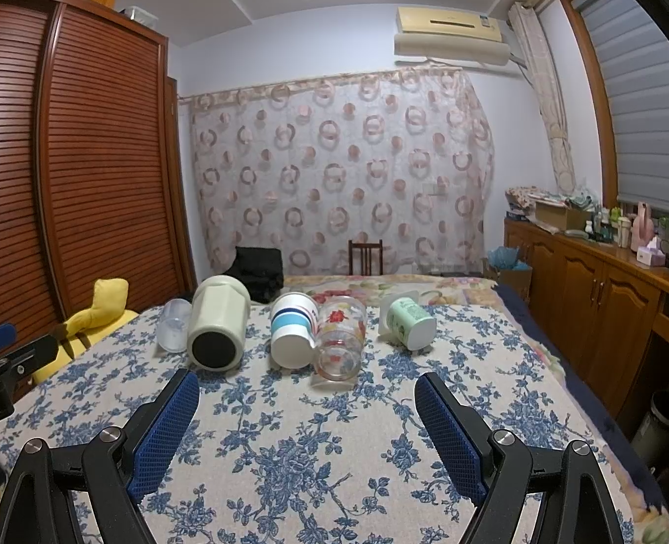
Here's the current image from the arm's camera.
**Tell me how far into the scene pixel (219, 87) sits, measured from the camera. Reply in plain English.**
About 77.5in from the camera.

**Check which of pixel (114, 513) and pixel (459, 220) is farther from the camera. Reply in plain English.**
That would be pixel (459, 220).

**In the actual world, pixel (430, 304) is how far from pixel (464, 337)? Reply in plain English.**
My estimate is 31.3in.

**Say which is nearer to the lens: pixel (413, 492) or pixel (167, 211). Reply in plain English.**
Going with pixel (413, 492).

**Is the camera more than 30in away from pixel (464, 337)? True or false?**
False.

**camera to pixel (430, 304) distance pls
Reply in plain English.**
I'd estimate 45.6in.

